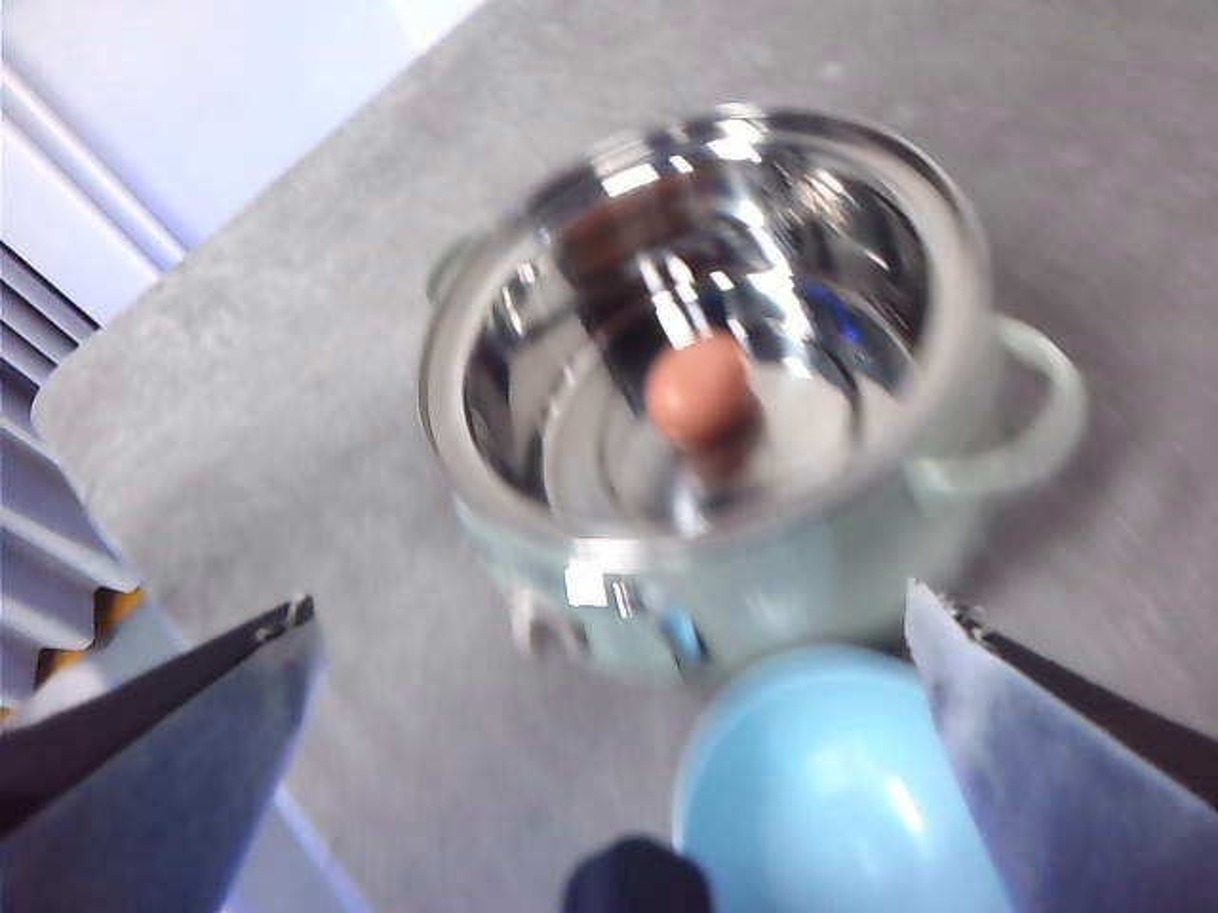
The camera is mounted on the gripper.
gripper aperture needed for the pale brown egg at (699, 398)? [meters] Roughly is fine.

Best guess: 0.05 meters.

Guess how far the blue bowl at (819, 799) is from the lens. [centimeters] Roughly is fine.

About 35 centimeters from the camera.

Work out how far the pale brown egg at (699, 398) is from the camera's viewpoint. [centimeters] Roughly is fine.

It's 38 centimeters away.

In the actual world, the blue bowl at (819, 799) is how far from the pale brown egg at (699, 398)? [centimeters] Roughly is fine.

I get 18 centimeters.

